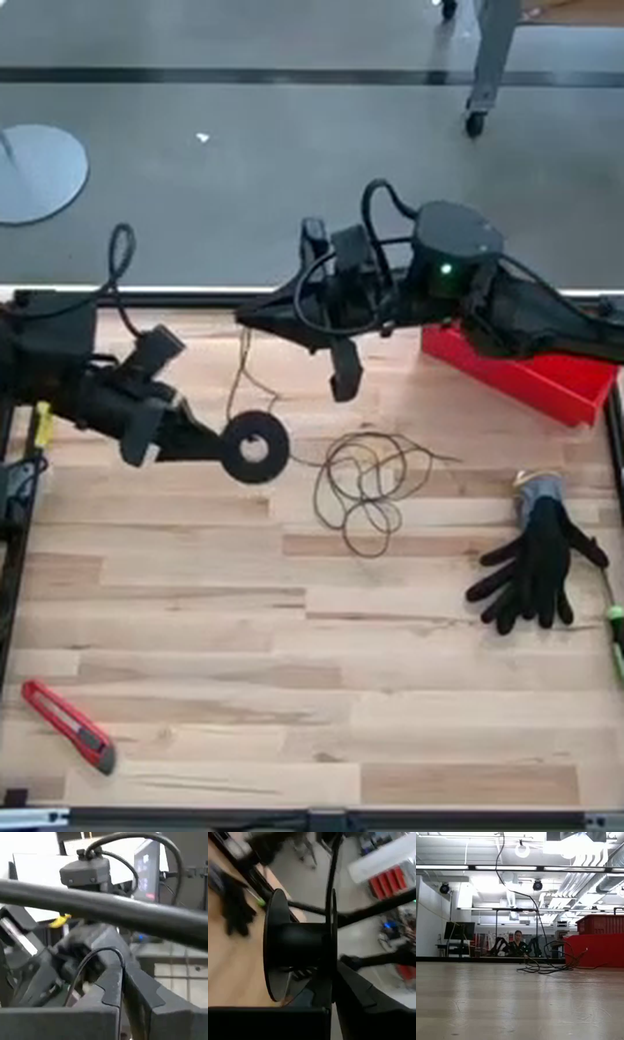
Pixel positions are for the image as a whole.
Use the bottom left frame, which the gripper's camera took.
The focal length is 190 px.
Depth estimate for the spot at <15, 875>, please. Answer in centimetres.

241.4 centimetres or so.

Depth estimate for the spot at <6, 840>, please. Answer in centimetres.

263.1 centimetres or so.

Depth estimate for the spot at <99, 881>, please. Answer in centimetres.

22.2 centimetres or so.

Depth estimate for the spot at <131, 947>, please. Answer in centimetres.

88.3 centimetres or so.

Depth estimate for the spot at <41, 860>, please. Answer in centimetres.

254.4 centimetres or so.

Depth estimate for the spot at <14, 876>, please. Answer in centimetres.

246.8 centimetres or so.

